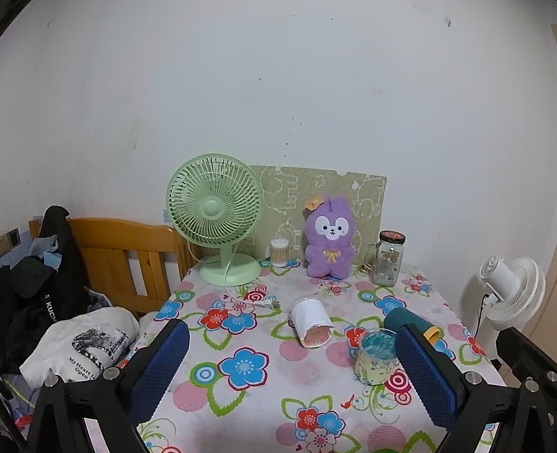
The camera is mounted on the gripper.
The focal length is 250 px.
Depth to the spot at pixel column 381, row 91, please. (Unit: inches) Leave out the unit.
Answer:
24.1
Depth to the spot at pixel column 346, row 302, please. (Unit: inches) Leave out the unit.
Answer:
21.7
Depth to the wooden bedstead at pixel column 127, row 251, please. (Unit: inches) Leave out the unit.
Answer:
30.7
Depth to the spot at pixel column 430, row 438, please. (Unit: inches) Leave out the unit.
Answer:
7.8
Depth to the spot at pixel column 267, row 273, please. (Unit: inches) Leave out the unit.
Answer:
27.1
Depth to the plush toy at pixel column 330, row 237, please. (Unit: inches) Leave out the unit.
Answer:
25.4
